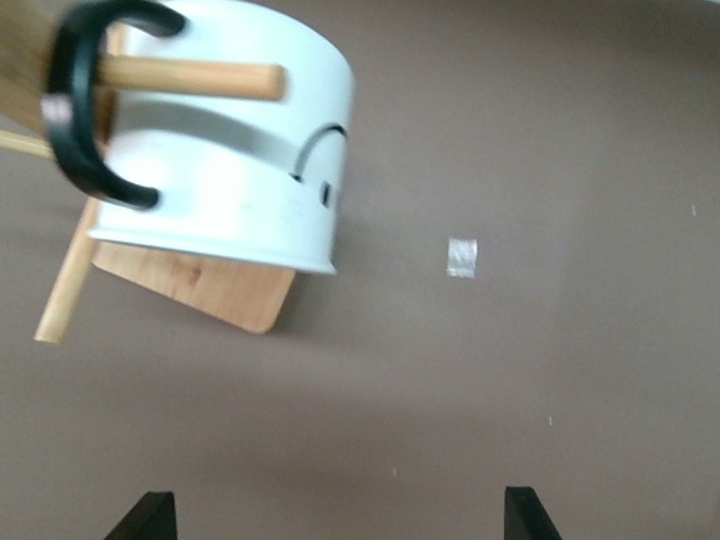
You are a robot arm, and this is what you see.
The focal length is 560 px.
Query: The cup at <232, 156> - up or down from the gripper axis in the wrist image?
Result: up
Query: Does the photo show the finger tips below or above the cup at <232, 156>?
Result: below
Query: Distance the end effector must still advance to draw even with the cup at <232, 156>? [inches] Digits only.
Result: 1.1
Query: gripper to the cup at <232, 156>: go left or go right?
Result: left
